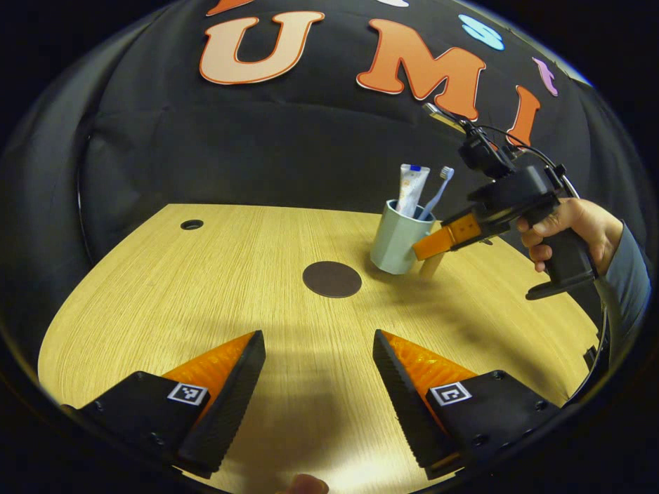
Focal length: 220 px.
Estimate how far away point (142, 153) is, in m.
0.45
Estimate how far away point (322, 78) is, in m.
0.40
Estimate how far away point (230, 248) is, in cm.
41.8
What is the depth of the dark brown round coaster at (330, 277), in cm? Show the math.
Real size ~ 9.9 cm
Opposite edges: (303, 279), (360, 279)
Size in the image = 360 - 303 = 57 px
Distance = focal length * real size / size in the image = 220 * 9.9 / 57 = 38.2 cm
